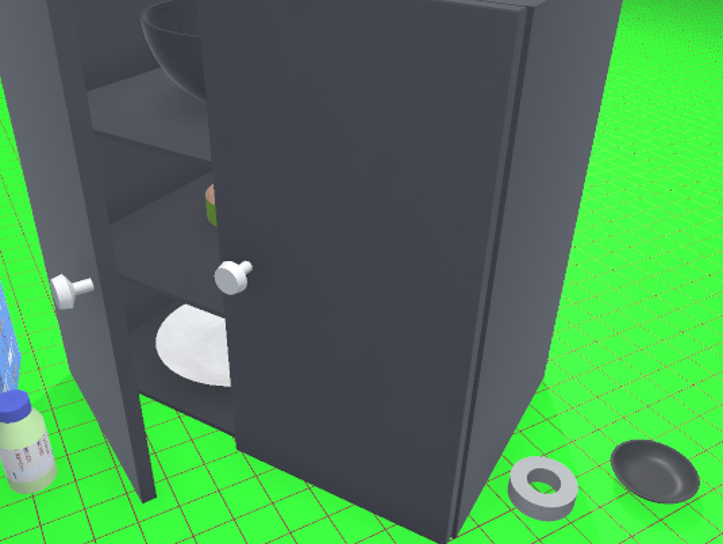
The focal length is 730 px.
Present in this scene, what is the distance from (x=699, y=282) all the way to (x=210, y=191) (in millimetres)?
699

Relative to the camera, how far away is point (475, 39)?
1.380 feet

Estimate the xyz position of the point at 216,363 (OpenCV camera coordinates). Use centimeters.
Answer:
(-16.7, 10.5, 83.4)

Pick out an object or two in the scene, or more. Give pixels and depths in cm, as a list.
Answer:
- bowl (654, 471): 71.8 cm
- bottle (22, 443): 64.6 cm

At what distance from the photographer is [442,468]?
0.593 metres

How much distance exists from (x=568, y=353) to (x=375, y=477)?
13.88 inches

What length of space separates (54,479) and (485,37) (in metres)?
0.565

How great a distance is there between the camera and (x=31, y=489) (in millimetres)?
674

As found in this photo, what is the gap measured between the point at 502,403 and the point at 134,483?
34.8 cm

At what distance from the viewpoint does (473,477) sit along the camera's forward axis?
2.099ft

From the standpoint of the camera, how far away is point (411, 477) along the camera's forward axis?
0.616 metres

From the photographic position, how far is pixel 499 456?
728mm

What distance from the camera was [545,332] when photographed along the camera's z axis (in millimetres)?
761

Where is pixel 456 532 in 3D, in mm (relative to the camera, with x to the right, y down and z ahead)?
(84, 231, 642)

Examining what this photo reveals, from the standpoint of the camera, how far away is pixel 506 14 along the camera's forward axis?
1.330 feet
